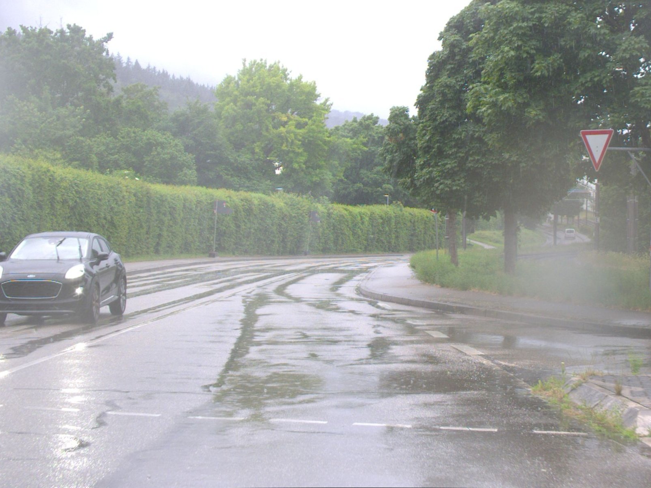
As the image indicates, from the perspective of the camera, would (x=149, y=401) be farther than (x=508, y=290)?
No

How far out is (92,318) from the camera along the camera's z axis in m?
23.7

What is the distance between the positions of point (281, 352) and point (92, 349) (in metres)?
2.33

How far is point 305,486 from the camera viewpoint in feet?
27.4

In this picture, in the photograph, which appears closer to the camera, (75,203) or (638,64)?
(638,64)

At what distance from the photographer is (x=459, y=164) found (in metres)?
36.9

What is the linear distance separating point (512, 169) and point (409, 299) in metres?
6.36

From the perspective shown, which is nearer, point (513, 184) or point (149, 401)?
point (149, 401)

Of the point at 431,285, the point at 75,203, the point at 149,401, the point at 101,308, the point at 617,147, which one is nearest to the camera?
the point at 149,401

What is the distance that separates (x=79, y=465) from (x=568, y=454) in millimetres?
3337

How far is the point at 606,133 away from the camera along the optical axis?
966 inches

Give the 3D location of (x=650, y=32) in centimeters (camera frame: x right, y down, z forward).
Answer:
(617, -399, 2631)

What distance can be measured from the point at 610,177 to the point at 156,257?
40368 millimetres

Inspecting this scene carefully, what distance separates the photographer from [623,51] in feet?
84.4

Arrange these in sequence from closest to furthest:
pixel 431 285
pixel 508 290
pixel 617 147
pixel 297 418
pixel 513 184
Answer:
pixel 297 418
pixel 617 147
pixel 508 290
pixel 431 285
pixel 513 184

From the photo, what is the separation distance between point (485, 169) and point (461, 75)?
265cm

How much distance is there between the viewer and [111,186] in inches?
2426

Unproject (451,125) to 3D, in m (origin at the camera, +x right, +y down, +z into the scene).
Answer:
(3.38, -3.15, 37.28)

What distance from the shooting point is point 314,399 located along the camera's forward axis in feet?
42.2

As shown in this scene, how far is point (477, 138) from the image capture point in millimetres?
36963

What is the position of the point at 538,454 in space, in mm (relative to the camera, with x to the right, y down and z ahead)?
(1483, 1459, 9708)

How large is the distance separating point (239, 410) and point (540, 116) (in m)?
15.6

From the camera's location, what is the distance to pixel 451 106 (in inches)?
1469
